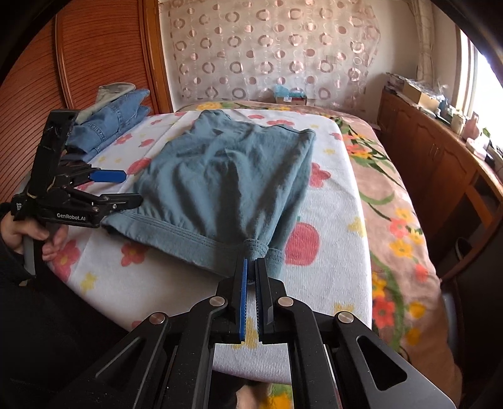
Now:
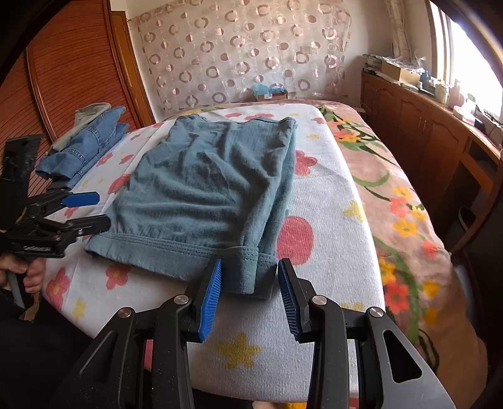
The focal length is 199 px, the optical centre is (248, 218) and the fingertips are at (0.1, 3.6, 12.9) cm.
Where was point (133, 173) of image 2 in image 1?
[154, 158]
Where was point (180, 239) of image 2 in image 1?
[199, 230]
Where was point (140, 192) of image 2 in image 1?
[161, 178]
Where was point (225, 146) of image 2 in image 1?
[246, 147]
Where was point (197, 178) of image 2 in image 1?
[215, 174]
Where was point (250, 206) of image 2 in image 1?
[264, 207]
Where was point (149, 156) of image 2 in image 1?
[172, 145]
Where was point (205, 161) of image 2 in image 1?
[224, 159]
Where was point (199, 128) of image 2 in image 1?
[223, 125]
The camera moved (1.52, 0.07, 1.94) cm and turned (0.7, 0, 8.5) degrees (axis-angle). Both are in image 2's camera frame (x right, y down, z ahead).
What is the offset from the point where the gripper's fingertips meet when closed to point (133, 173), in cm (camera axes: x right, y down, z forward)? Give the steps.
Same point in image 1: (154, 158)
Lens distortion: too large to triangulate
Depth by eye ≈ 22.6 cm
Right of the camera ≈ -15.3 cm
Down from the camera ≈ -5.9 cm
From the fingertips = (right, down, depth) - fingertips = (-15.3, -5.9, 22.6) - (0.1, 3.6, 12.9) = (-15.4, -9.5, 9.7) cm
Between the fingers? no
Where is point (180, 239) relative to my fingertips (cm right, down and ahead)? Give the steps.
Same point in image 1: (199, 230)
Lens distortion: too large to triangulate
Depth by eye ≈ 15.4 cm
Right of the camera ≈ -5.5 cm
Down from the camera ≈ 1.7 cm
From the fingertips = (right, down, depth) - fingertips = (-5.5, 1.7, 15.4) - (0.1, 3.6, 12.9) = (-5.6, -1.9, 2.5) cm
Between the fingers? no
